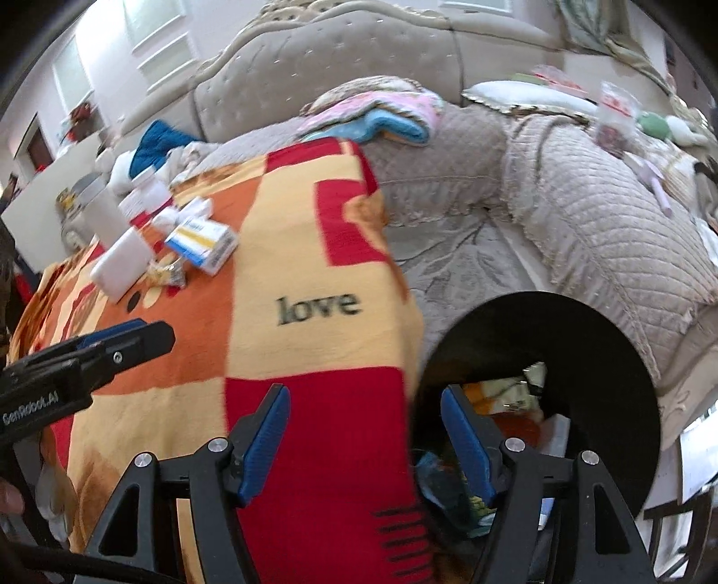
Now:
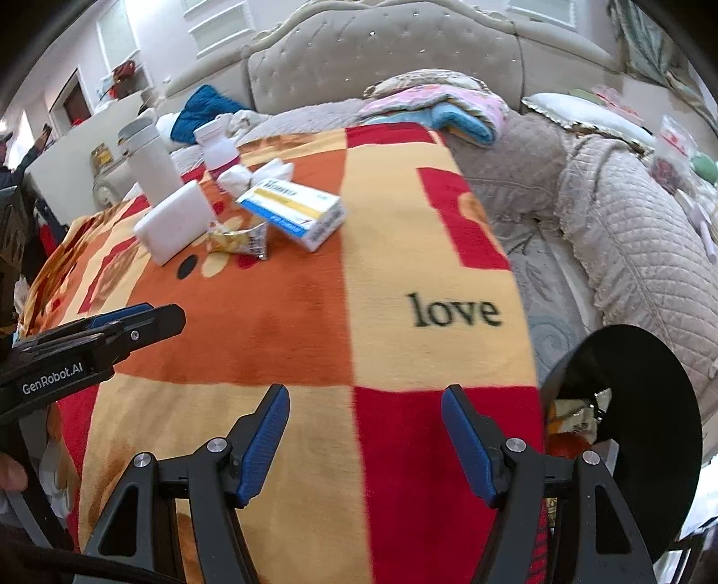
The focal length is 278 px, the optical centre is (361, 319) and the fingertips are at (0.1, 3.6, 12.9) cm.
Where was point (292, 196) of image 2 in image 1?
[200, 231]
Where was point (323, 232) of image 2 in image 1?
[219, 258]
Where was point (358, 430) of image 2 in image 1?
[225, 410]
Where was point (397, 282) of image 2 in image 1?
[272, 290]
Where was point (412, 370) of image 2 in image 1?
[270, 361]
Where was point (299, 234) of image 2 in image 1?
[199, 264]
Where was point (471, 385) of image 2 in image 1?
[321, 369]
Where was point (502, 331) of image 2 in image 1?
[360, 318]
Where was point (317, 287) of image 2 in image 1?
[213, 305]
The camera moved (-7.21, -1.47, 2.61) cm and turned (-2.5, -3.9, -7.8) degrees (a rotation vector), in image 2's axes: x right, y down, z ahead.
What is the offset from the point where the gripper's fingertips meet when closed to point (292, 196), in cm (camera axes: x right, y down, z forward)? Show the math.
In image 1: (200, 231)
Lens distortion: too large to triangulate
Depth by eye ≈ 20.7 cm
Right of the camera ≈ -5.7 cm
Down from the camera ≈ -10.0 cm
Offset = (right, down, depth) − fingertips = (-5.7, -10.0, 20.7) − (0.1, 3.6, 12.9) = (-5.8, -13.6, 7.8) cm
Is that point where the fingertips would close? no
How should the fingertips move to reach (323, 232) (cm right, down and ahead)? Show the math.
In image 1: (219, 258)
Lens distortion: too large to triangulate
Depth by eye ≈ 19.2 cm
Right of the camera ≈ -2.8 cm
Down from the camera ≈ -6.3 cm
Offset = (right, down, depth) − fingertips = (-2.8, -6.3, 19.2) − (0.1, 3.6, 12.9) = (-2.9, -9.9, 6.3) cm
Is that point where the fingertips would close? no
